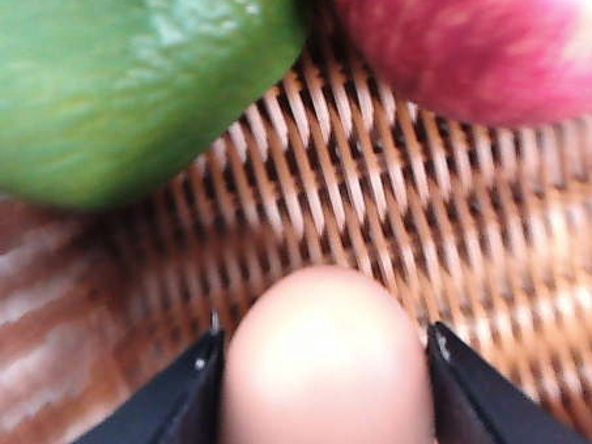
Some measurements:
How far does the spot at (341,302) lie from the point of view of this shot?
Approximately 10.4 centimetres
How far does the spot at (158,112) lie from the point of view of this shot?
Approximately 9.7 centimetres
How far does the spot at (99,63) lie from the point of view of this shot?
Approximately 9.0 centimetres
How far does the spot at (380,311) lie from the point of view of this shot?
Approximately 10.4 centimetres
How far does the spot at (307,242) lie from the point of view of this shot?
Approximately 14.5 centimetres
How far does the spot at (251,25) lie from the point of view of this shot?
Approximately 9.7 centimetres
